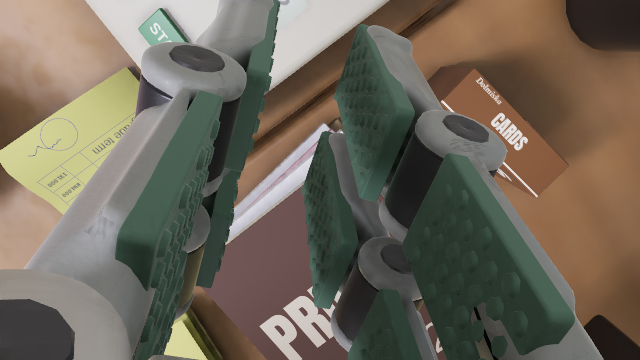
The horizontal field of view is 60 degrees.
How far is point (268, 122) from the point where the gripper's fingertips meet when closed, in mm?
295

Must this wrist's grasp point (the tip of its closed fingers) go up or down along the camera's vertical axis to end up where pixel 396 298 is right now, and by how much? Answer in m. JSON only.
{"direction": "down", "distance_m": 0.031}

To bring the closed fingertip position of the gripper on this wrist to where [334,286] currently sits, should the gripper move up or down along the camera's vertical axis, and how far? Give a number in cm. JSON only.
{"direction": "down", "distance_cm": 3.2}

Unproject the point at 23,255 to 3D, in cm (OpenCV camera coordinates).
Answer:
(-23.2, 5.9, 43.4)

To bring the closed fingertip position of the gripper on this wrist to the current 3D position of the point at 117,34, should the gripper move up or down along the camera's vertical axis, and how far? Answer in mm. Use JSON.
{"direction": "up", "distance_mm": 84}

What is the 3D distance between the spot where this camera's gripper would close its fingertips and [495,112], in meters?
0.246

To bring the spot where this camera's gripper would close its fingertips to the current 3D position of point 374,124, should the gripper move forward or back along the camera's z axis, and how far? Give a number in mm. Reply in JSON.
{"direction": "back", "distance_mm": 26}

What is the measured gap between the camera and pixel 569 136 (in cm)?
43.1

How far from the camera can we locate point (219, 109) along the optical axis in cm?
7.8

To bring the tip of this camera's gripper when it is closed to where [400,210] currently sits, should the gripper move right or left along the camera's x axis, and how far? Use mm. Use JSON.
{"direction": "right", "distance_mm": 20}

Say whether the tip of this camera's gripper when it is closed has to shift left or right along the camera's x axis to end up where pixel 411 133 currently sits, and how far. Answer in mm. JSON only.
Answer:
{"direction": "right", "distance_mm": 24}

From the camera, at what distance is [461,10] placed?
40.8 cm

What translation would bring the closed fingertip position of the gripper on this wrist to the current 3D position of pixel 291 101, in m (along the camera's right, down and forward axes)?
(-0.015, -0.049, 0.288)

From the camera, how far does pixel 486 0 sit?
0.407m

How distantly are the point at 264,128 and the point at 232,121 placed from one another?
0.337 m

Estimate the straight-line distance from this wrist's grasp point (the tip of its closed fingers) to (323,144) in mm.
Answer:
17

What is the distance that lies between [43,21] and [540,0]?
1.188 ft

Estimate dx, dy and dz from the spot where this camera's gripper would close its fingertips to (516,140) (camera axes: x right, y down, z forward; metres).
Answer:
(0.130, -0.015, 0.220)

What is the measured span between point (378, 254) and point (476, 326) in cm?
3.9

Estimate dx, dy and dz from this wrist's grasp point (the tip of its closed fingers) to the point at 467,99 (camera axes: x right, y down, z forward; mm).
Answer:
(97, -40, 213)
